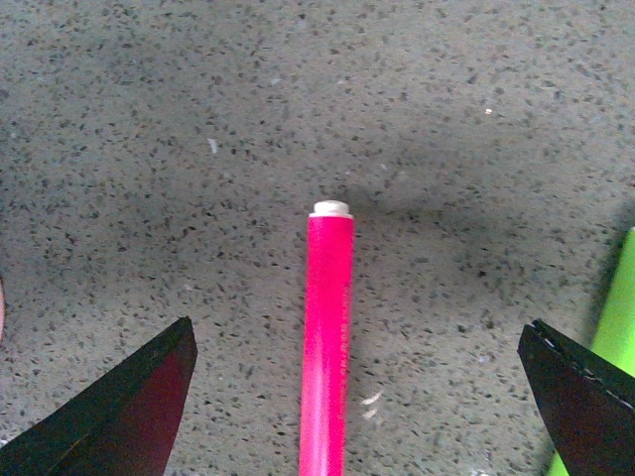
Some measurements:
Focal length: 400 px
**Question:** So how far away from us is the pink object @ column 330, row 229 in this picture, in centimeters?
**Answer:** 13.2 centimetres

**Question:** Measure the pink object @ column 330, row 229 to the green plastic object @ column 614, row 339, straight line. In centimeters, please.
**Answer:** 9.8 centimetres

